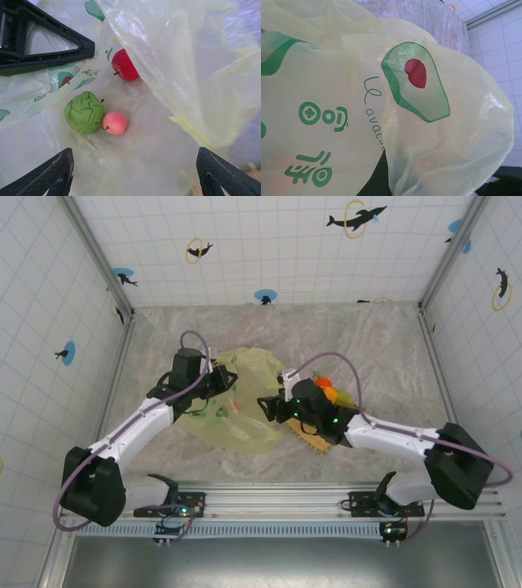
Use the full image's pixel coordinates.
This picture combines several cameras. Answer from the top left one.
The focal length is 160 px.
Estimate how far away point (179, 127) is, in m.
0.25
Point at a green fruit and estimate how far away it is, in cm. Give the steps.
Pixel: (84, 112)
Edges: (68, 124), (102, 103)
Span in pixels = sqrt((102 - 68)^2 + (124 - 103)^2) = 40 px
True span: about 6.6 cm
Depth = focal length * true span / span in pixels = 160 * 6.6 / 40 = 26.4 cm
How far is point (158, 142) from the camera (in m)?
0.25
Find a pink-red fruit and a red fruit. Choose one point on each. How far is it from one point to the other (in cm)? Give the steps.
Pink-red fruit: at (114, 122), depth: about 26.1 cm
Red fruit: at (124, 65), depth: about 30.9 cm
Difference in the image plane: about 10.4 cm
Depth difference = 30.9 - 26.1 = 4.8 cm
Distance = sqrt(difference in the image plane^2 + depth difference^2) = sqrt(10.4^2 + 4.8^2) = 11.5 cm
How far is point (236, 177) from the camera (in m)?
0.06
